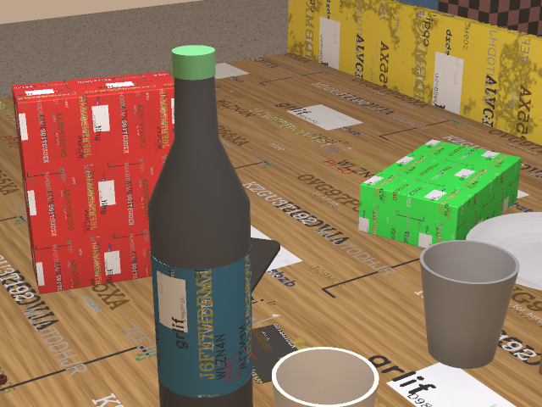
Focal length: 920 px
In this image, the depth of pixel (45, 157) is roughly 34.9 in.
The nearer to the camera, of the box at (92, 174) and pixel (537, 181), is the box at (92, 174).
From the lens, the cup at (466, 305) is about 30.6 in away.
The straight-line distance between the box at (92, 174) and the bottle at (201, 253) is 11.4 in.
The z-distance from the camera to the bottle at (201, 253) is 25.9 in.
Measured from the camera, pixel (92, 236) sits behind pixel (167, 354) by 9.2 in.
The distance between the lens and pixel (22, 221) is 43.5 in.
